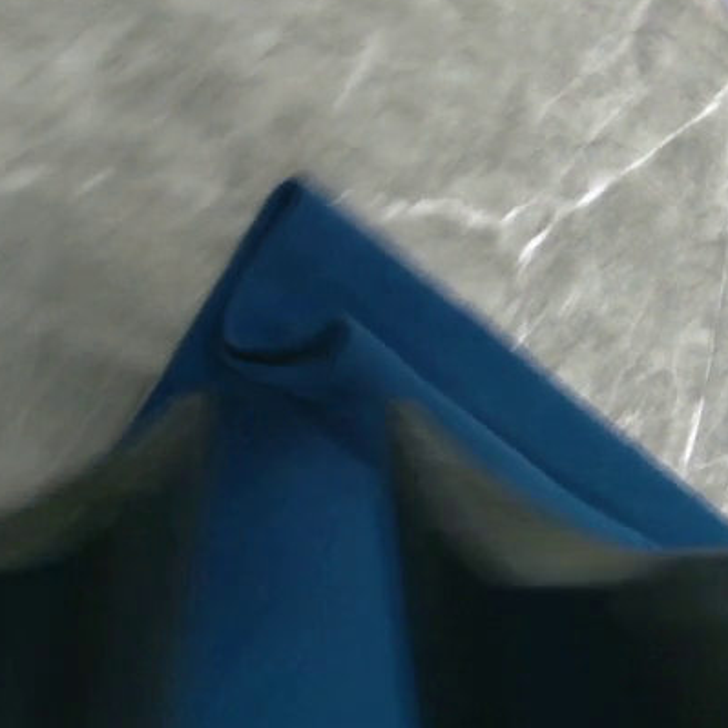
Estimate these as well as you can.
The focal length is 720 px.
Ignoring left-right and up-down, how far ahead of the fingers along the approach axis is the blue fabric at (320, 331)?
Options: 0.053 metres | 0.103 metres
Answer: 0.053 metres
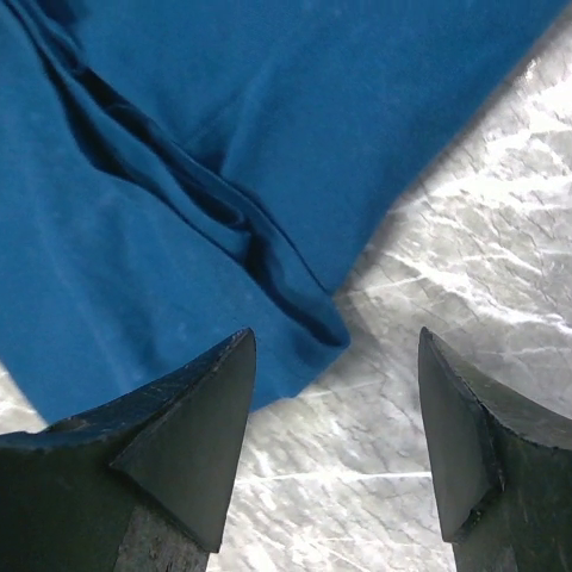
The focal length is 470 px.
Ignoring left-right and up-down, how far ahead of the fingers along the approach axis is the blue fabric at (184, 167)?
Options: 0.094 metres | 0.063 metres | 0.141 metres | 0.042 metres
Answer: 0.063 metres
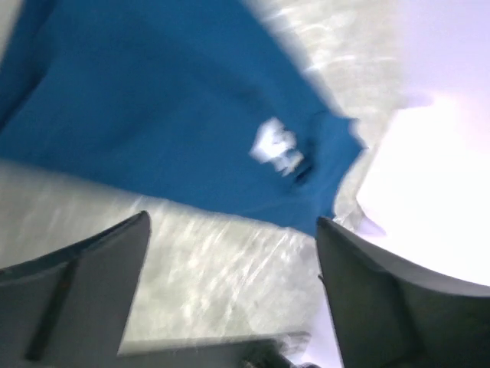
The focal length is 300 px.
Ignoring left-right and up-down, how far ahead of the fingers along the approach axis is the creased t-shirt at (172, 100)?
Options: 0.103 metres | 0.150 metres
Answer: 0.150 metres
